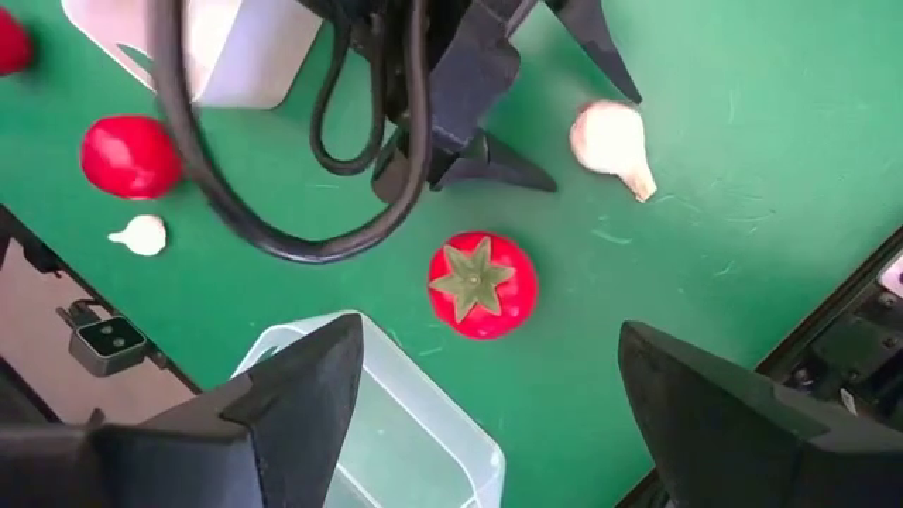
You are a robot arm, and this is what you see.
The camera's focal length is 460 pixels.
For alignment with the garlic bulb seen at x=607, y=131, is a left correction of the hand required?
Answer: No.
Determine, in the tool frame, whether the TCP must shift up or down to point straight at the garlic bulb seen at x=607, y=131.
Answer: Up.
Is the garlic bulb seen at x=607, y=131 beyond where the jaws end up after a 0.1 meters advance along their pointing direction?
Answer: Yes.
